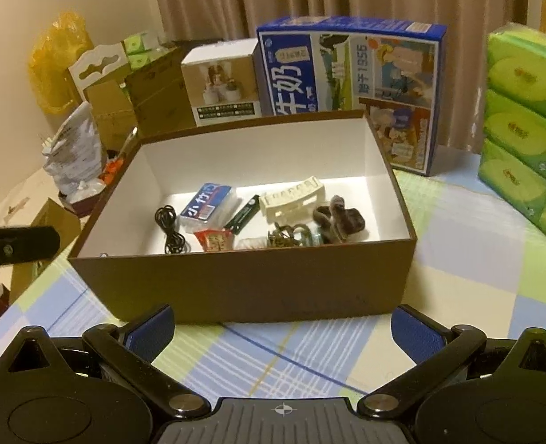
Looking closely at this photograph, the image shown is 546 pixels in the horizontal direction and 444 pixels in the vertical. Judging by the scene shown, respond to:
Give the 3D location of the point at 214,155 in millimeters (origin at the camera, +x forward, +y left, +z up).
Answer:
(484, 87, 100)

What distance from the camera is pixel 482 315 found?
301 millimetres

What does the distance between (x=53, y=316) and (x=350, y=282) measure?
40.8 centimetres

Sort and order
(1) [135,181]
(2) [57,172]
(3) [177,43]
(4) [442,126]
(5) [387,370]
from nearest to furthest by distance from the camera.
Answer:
(5) [387,370] < (1) [135,181] < (2) [57,172] < (4) [442,126] < (3) [177,43]

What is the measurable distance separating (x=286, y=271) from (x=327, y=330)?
98 mm

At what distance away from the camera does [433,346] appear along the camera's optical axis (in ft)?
0.307

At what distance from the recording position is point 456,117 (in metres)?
1.199

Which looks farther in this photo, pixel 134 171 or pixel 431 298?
pixel 134 171

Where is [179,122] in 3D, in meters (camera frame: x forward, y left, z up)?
(1.303, 0.390, 0.413)

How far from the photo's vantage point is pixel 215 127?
1.486 feet

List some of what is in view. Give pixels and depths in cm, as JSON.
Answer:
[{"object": "brown box", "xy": [240, 280], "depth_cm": 29.3}, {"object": "table", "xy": [484, 258], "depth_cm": 35.3}]

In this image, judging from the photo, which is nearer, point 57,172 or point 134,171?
point 134,171

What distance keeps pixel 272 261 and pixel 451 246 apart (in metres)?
0.249

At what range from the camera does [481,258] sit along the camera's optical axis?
1.161 feet

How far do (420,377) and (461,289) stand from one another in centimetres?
32.7

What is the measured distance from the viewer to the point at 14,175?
51.11 inches

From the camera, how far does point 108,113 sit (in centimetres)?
113.8

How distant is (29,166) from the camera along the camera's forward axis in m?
1.359
